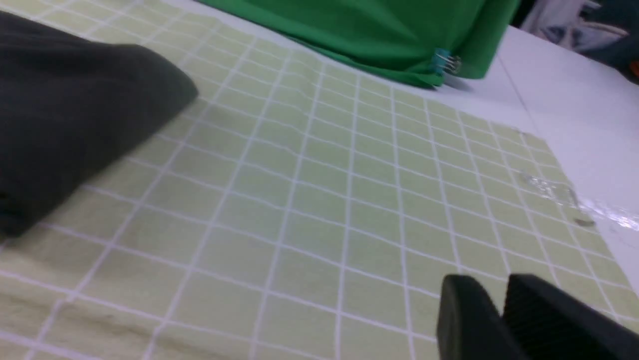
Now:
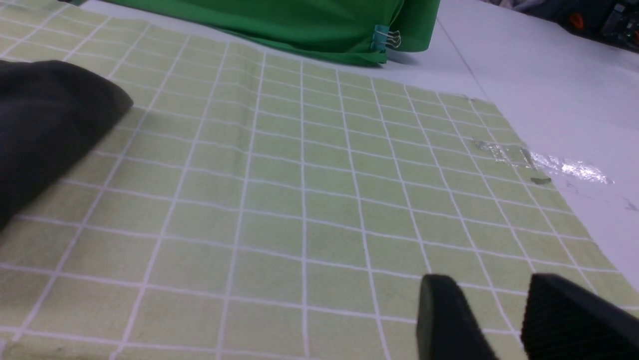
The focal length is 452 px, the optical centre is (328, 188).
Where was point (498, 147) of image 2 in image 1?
[545, 183]
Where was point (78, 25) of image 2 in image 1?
[153, 15]
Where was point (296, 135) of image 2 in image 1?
[347, 145]
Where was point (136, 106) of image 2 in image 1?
[200, 97]
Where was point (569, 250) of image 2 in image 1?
[610, 298]
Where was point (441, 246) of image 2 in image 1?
[479, 274]
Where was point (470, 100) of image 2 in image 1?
[522, 133]
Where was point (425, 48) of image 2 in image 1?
[482, 76]
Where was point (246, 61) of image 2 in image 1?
[306, 68]
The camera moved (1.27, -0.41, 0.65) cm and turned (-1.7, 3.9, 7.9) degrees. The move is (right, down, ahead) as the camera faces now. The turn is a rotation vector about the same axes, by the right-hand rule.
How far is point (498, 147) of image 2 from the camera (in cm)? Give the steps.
Match in image 1: (545, 183)
Lens distortion: small
Without the rotation = (545, 183) rotated by (1.7, -3.9, -7.9) degrees = (505, 143)
Parallax in x = 505 - 498 = 7 px, too small to triangulate
Depth by eye: about 55.9 cm
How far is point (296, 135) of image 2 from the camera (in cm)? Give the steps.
Match in image 1: (347, 145)
Lens distortion: small
Without the rotation = (347, 145) rotated by (1.7, -3.9, -7.9) degrees = (309, 131)
Parallax in x = 309 - 296 = 13 px
Pixels from centre = 309 - 328 = -19 px
Depth = (focal length * move right - pixels from centre * move ahead) / parallax = (452 * 1.27 - (-19) * 0.65) / 13 = (574.04 - (-12.35)) / 13 = 586.39 / 13 = 45.1 cm
